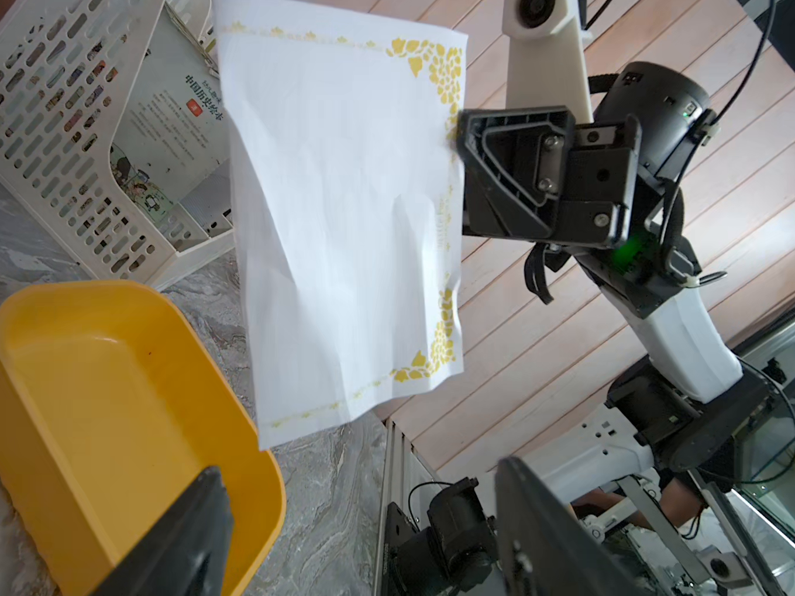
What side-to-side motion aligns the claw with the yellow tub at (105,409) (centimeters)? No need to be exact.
Left by 21 centimeters.

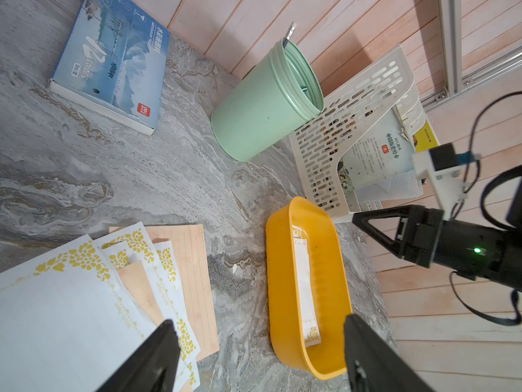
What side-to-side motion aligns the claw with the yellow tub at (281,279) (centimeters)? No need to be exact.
Right by 3 centimeters.

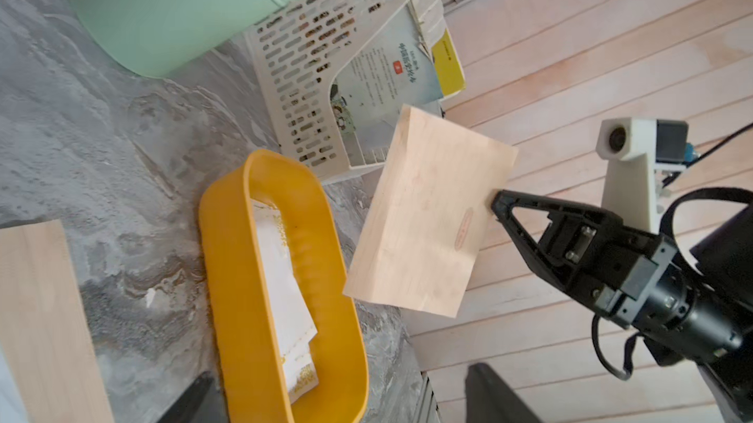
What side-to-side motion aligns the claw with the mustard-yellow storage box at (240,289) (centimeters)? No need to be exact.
Left by 8 centimeters.

